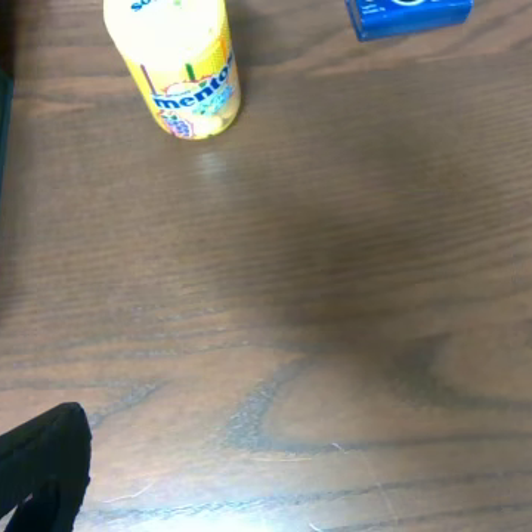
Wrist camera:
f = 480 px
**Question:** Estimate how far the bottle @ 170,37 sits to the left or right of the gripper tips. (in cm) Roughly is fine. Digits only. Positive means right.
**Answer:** -7

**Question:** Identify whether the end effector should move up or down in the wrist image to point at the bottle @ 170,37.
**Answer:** up

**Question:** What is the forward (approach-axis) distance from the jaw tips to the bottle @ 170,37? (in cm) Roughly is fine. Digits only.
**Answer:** 17

